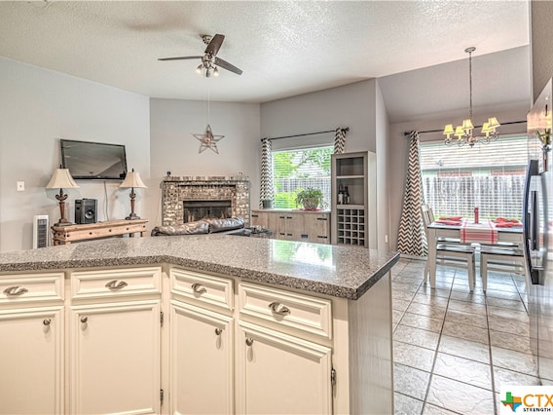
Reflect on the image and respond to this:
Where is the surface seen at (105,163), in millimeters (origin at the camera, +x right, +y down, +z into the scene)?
(-2786, -722, 4928)

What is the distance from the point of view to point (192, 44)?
3.73 metres

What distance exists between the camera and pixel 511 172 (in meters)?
4.89

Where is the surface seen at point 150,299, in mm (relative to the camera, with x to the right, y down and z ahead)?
(-632, 461, 1516)

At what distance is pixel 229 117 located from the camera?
239 inches

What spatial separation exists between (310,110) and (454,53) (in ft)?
7.80

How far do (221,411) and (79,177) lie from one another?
14.9 ft

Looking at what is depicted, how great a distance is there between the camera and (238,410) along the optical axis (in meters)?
1.29

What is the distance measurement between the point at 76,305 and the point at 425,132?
5.77 meters

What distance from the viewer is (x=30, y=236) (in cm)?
412

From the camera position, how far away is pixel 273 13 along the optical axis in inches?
121

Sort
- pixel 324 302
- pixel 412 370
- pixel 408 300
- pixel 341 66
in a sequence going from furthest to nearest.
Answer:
pixel 341 66 > pixel 408 300 > pixel 412 370 > pixel 324 302

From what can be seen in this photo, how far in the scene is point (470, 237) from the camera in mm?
3520

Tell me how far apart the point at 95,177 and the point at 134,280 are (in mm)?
4052

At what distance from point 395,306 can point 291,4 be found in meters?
3.25

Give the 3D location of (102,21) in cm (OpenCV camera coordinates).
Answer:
(-184, -197, 321)

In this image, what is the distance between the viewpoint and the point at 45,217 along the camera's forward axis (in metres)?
4.04

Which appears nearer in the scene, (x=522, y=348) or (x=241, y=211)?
(x=522, y=348)

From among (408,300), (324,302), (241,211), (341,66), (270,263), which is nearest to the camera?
(324,302)

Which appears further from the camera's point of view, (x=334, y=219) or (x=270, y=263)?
(x=334, y=219)

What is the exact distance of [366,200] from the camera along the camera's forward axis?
4.69 metres

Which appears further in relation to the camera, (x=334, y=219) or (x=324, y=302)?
(x=334, y=219)

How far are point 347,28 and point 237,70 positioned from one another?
1.31 metres
